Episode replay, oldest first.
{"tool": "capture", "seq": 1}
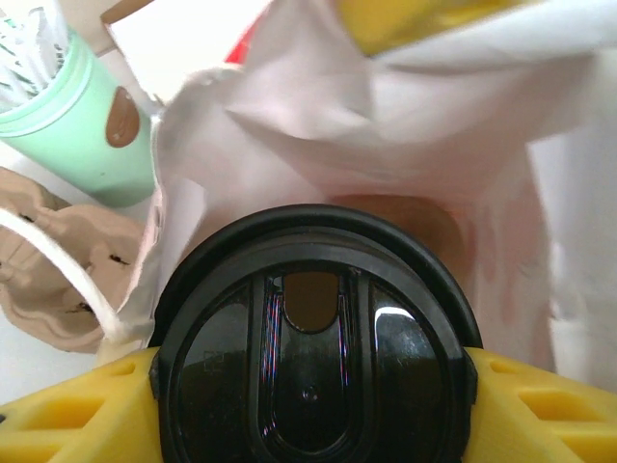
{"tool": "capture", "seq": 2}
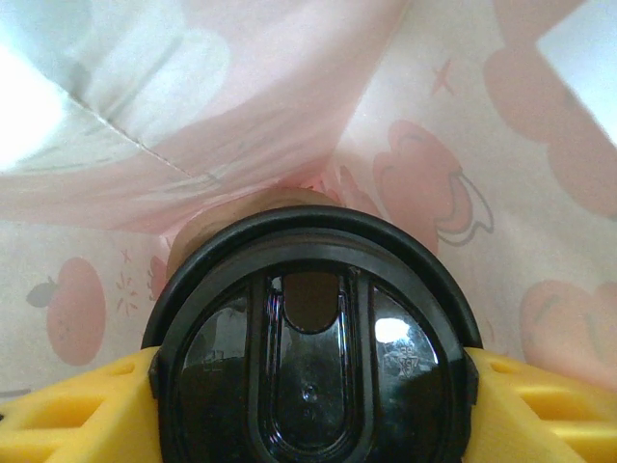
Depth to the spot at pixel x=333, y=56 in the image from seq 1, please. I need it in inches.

~3.8 in

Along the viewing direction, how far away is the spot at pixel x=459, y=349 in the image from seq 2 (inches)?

~3.2 in

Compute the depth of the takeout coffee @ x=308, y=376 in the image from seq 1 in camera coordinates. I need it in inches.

~3.4 in

